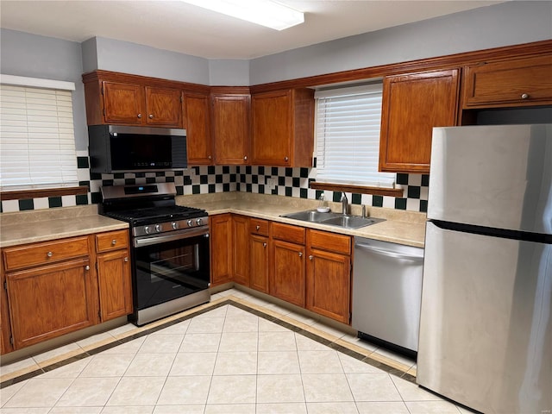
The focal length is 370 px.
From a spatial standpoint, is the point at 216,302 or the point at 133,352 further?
the point at 216,302

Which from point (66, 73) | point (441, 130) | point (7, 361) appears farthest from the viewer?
point (66, 73)

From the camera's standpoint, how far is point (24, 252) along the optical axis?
2.60m

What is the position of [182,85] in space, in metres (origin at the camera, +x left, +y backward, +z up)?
(0.93, -3.70, 1.21)

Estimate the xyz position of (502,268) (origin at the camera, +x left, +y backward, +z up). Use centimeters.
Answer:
(-121, -197, -33)

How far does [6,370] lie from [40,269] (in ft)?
2.39

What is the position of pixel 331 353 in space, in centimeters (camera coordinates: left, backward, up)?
(-42, -282, -111)

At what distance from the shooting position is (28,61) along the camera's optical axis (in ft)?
10.00

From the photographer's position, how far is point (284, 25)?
8.69 feet

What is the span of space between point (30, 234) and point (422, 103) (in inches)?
119

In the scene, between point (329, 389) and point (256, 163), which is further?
point (256, 163)

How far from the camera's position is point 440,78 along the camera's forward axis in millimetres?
2617

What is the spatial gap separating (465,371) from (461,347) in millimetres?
145

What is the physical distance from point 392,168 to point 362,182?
0.58 meters

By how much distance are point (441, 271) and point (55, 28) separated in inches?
131

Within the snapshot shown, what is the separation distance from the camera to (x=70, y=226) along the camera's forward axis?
298 cm

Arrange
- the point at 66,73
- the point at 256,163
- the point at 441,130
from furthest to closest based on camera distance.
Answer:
the point at 256,163
the point at 66,73
the point at 441,130

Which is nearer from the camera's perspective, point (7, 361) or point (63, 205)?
point (7, 361)

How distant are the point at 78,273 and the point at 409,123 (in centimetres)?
279

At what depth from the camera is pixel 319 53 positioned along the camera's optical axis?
11.0 feet

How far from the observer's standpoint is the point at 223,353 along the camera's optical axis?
2816mm

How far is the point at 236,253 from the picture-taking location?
394cm

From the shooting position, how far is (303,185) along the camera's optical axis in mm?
3955
